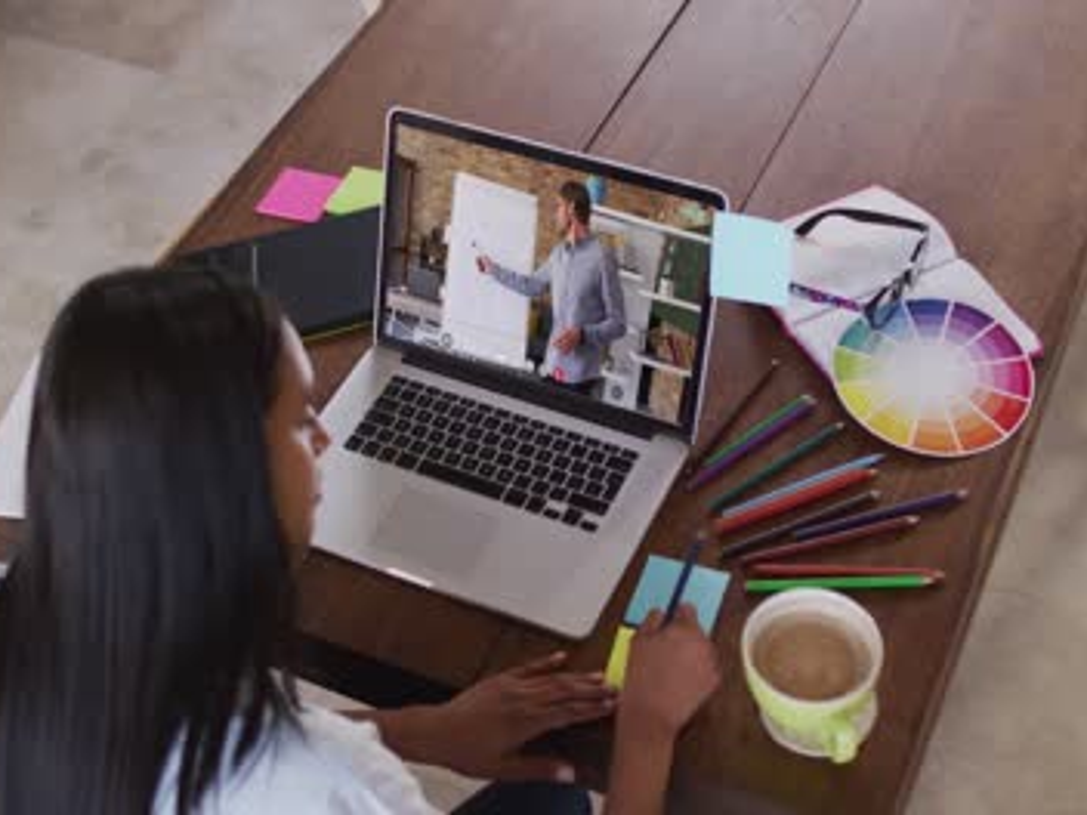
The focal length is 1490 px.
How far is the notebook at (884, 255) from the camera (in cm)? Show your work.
Edge pixels: (785, 328), (1033, 330)
Real span across the view ≈ 24.4 cm
Span in pixels = √((1033 − 785)² + (330 − 328)²) = 248 px
Distance from the camera = focal length × real span ÷ span in pixels = 1490 × 24.4 ÷ 248 = 146.6 cm
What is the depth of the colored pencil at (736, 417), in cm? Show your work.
Edge pixels: (778, 360), (686, 477)
Real span across the view ≈ 13.5 cm
Span in pixels = √((778 − 686)² + (477 − 360)²) = 149 px
Distance from the camera = focal length × real span ÷ span in pixels = 1490 × 13.5 ÷ 149 = 135.0 cm
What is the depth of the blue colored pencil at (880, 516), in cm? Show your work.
Edge pixels: (794, 536), (968, 494)
Real span across the view ≈ 15.4 cm
Span in pixels = √((968 − 794)² + (536 − 494)²) = 179 px
Distance from the camera = focal length × real span ÷ span in pixels = 1490 × 15.4 ÷ 179 = 128.2 cm
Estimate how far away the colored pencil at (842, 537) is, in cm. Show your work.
Edge pixels: (742, 561), (921, 518)
Real span across the view ≈ 15.6 cm
Span in pixels = √((921 − 742)² + (561 − 518)²) = 184 px
Distance from the camera = focal length × real span ÷ span in pixels = 1490 × 15.6 ÷ 184 = 126.3 cm
